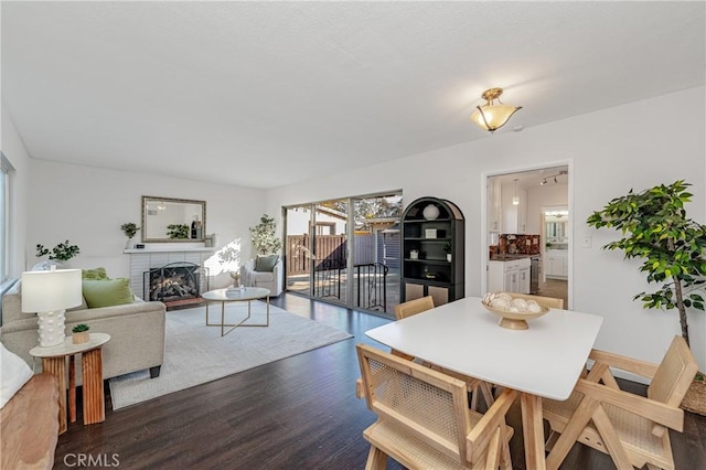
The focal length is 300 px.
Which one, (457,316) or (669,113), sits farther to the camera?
(669,113)

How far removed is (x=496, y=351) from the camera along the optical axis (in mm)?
1451

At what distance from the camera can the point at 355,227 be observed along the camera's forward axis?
5.42 metres

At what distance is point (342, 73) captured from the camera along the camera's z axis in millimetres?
2205

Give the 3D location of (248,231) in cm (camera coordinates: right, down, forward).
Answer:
(-249, -9, 718)

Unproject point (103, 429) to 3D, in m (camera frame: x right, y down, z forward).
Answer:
(-1.66, 1.29, 2.00)

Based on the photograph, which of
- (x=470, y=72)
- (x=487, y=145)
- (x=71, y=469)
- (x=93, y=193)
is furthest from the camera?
(x=93, y=193)

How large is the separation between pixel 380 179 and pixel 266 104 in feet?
8.21

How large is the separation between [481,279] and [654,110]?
220 centimetres

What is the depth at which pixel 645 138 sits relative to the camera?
2.63 metres

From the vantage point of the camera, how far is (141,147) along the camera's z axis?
4043mm

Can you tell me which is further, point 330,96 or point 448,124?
point 448,124

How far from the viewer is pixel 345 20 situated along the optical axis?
167 centimetres

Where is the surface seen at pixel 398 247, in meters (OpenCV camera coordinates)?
(0.74, 0.20, 4.86)

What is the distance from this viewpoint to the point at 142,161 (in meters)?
4.80

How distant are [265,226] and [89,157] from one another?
333cm

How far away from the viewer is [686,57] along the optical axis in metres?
2.04

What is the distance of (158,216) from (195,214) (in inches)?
27.3

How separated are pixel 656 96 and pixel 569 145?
26.6 inches

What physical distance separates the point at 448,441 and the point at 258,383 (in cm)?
204

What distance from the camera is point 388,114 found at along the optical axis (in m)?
2.95

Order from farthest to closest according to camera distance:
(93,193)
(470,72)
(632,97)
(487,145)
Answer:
1. (93,193)
2. (487,145)
3. (632,97)
4. (470,72)
